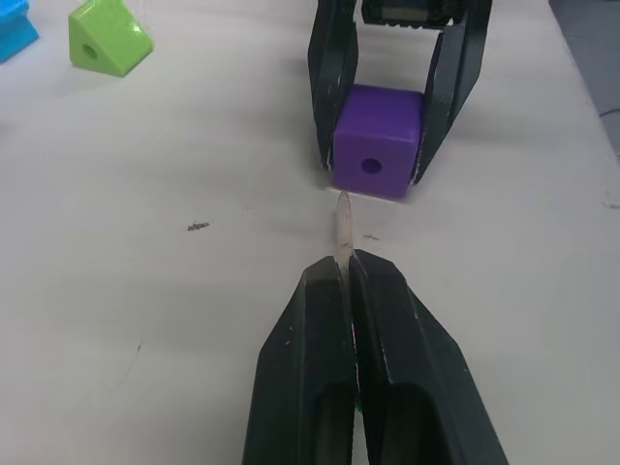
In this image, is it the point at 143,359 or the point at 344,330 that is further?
the point at 143,359

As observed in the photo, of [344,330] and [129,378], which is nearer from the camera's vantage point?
[344,330]

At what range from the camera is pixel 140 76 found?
198 mm

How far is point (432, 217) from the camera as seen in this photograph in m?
0.144

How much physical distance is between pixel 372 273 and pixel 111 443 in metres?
0.083

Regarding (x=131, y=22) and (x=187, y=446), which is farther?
(x=131, y=22)

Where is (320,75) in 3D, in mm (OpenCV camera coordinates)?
(4, -54, 133)

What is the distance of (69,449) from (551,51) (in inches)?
10.88

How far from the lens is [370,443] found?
66 mm

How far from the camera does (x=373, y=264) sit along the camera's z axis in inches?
3.24

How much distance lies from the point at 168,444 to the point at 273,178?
0.324 feet

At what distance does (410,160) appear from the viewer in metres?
0.129

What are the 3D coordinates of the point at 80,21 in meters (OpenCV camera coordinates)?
(-0.105, -0.095, 0.173)

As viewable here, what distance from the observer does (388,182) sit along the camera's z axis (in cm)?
13.8

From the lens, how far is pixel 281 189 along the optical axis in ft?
0.502

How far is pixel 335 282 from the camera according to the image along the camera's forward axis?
0.078 metres

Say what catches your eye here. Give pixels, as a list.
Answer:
- lace (342,225)

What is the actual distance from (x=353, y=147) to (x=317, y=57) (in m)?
0.036
